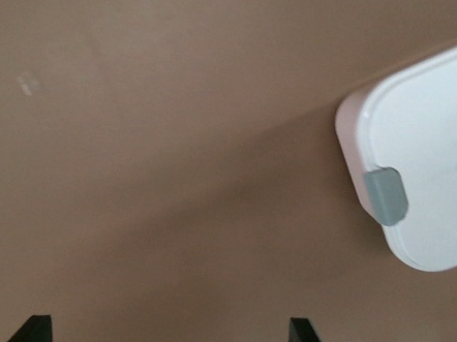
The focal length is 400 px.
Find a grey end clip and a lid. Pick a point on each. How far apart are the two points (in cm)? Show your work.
Grey end clip: pixel (384, 183), depth ≈ 43.4 cm
Lid: pixel (444, 123), depth ≈ 42.7 cm
Gap across the image ≈ 8.9 cm
Depth gap = 43.4 − 42.7 = 0.7 cm
Distance = √(gap across the image² + depth gap²) = √(8.9² + 0.7²) = 8.9 cm
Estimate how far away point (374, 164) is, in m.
0.433
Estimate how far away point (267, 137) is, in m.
0.559
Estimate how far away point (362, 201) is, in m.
0.571
